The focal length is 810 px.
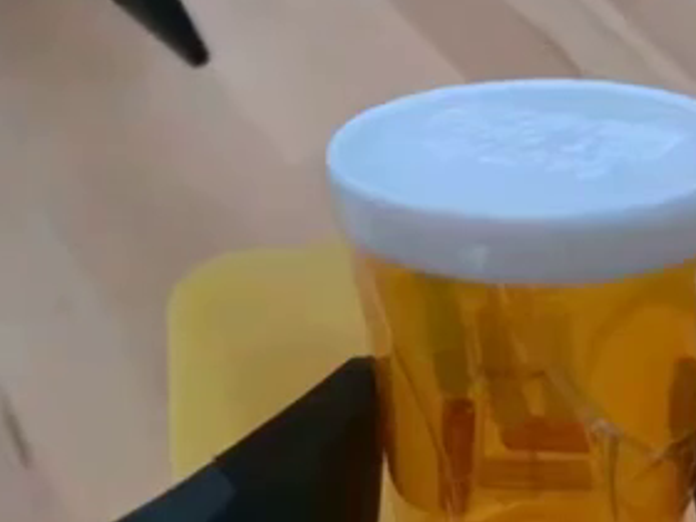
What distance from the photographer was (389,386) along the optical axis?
99 millimetres

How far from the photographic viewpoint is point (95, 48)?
0.396m

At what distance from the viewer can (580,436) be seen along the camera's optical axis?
0.287 ft

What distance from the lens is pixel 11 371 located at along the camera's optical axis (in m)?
0.323

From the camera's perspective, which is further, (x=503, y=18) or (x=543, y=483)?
(x=503, y=18)

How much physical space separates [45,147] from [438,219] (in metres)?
0.325

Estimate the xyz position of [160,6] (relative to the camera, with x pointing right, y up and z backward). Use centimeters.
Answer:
(-4.2, 5.9, -19.2)

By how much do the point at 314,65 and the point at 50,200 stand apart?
0.131 meters

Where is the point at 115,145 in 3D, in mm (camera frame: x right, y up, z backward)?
(-100, 51, -369)

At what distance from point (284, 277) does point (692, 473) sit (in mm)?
200

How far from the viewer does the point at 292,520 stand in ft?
0.218

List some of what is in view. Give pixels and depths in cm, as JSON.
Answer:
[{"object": "white cap", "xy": [538, 155], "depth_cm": 8.8}]

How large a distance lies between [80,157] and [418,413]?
1.001 feet

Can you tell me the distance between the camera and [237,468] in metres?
0.074

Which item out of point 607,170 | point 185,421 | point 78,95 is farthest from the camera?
point 78,95

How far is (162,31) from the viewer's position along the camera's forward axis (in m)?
0.194

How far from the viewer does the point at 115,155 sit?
367 millimetres

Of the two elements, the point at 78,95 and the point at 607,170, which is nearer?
the point at 607,170
